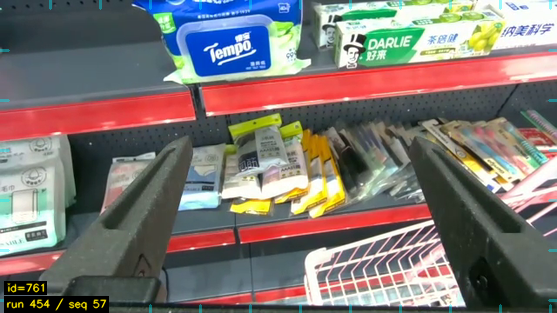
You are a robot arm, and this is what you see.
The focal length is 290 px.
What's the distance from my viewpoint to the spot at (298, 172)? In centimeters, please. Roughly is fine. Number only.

71

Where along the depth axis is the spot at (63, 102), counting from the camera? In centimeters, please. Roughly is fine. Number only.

39

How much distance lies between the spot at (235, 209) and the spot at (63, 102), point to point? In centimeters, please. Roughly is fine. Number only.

44

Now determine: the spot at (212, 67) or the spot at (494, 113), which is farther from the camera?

spot at (494, 113)

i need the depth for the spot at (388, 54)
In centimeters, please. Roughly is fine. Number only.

39

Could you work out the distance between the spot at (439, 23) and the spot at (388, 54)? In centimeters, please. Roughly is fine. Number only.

7

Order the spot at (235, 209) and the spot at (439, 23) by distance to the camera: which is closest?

spot at (439, 23)

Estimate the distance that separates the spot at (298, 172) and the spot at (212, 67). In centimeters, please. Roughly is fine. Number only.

40

